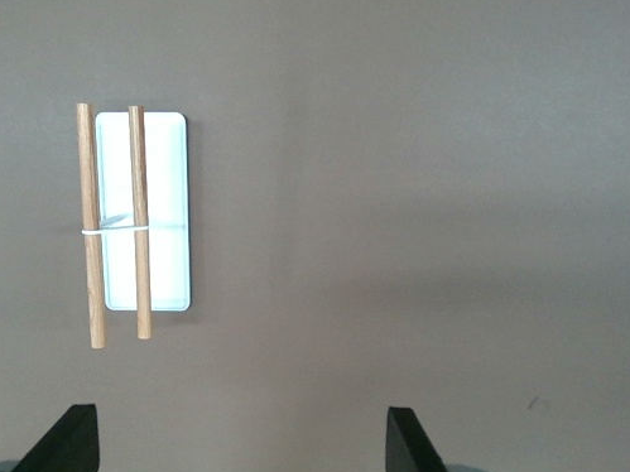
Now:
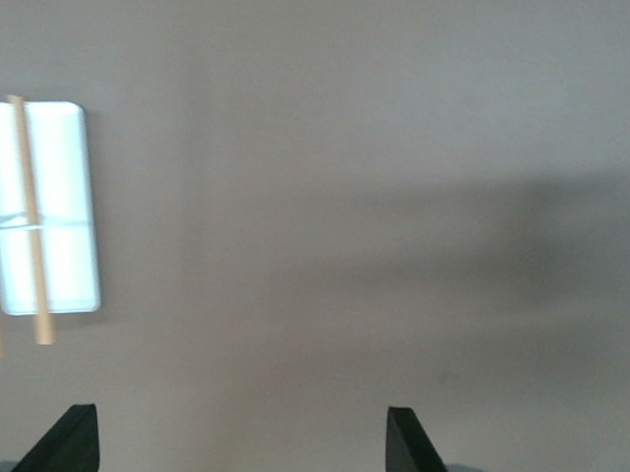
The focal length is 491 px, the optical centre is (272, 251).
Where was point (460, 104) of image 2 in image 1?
[565, 118]
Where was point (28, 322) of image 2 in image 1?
[129, 317]
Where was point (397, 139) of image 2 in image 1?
[495, 154]
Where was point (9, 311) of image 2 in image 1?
[111, 305]
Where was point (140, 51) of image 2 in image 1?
[244, 64]
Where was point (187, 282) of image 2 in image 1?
[276, 287]
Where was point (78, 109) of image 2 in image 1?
[183, 119]
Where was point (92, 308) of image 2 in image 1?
[184, 308]
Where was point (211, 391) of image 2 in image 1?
[292, 397]
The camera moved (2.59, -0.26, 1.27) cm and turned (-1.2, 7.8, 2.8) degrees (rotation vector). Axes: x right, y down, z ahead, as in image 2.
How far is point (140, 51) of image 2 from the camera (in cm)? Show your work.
Same point in image 1: (244, 64)
Lens distortion: small
Without the rotation = (244, 64) rotated by (1.2, -7.8, -2.8) degrees = (166, 52)
Disparity in x = 166 - 140 = 26 px
Pixels from centre = 166 - 272 = -106 px
Depth = (focal length * move right - pixels from centre * move ahead) / disparity = (491 * 2.59 - (-106) * 1.27) / 26 = (1271.69 - (-134.62)) / 26 = 1406.31 / 26 = 54.1 cm
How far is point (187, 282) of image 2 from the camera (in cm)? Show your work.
Same point in image 1: (276, 287)
Lens distortion: small
Without the rotation = (276, 287) rotated by (1.2, -7.8, -2.8) degrees = (210, 278)
Disparity in x = 210 - 187 = 23 px
Pixels from centre = 210 - 272 = -62 px
Depth = (focal length * move right - pixels from centre * move ahead) / disparity = (491 * 2.59 - (-62) * 1.27) / 23 = (1271.69 - (-78.74)) / 23 = 1350.43 / 23 = 58.7 cm
